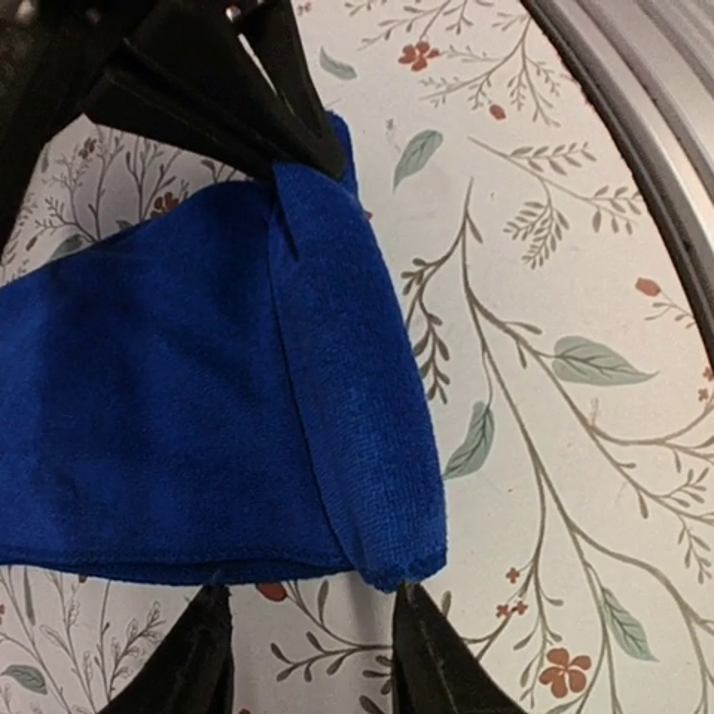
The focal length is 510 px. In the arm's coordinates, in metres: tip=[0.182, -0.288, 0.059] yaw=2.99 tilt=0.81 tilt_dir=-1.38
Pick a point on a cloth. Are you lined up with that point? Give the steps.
Cloth: at (188, 405)
Spot straight below the gripper: (373, 571)
Gap right in the picture ≈ -0.060 m
Gap up in the picture ≈ 0.054 m
Picture right, in the arm's axes = (cos(yaw), sin(yaw)) = (cos(2.99), sin(2.99)) = (-0.989, 0.151)
Picture up, in the arm's axes = (-sin(yaw), cos(yaw)) = (-0.151, -0.989)
Move = gap right × picture right + gap up × picture up = -0.060 × (-0.989, 0.151) + 0.054 × (-0.151, -0.989) = (0.051, -0.062) m
New position = tip + move = (0.182, -0.288) + (0.051, -0.062) = (0.233, -0.350) m
Distance to move = √(0.051² + (-0.062)²) = 0.080 m
Lined up (within 0.02 m)? 0.080 ≥ 0.02, so no
